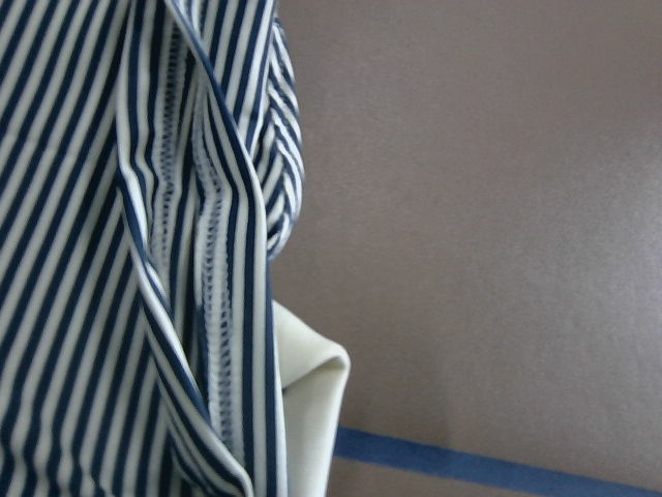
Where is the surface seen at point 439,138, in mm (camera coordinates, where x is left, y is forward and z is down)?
(-47, 210, -48)

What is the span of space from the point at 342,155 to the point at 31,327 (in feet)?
0.40

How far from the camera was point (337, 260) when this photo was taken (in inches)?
7.08

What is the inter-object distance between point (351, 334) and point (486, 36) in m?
0.16

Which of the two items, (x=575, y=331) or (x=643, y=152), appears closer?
(x=575, y=331)

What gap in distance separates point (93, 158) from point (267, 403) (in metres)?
0.10

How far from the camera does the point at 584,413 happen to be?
0.20 metres

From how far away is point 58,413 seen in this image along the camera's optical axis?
5.29 inches

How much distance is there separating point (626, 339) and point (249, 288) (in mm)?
177

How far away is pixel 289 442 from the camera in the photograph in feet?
0.48

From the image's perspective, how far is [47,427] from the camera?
133mm

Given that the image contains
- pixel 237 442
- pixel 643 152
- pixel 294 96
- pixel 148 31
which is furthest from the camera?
pixel 643 152

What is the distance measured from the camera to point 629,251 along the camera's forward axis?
231 mm

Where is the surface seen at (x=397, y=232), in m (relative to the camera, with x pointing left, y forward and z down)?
(-0.026, 0.191, -0.006)

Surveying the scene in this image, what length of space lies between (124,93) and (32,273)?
65mm

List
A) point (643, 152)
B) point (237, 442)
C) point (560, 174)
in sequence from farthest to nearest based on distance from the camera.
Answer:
point (643, 152)
point (560, 174)
point (237, 442)

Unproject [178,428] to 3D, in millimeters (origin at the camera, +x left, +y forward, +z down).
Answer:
(43, 135, 51)

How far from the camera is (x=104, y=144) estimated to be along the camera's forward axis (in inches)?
6.18

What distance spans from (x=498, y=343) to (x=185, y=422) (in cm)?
12.4

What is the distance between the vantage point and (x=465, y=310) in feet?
0.63

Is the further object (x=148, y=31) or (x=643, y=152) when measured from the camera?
(x=643, y=152)

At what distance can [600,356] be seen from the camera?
209 mm
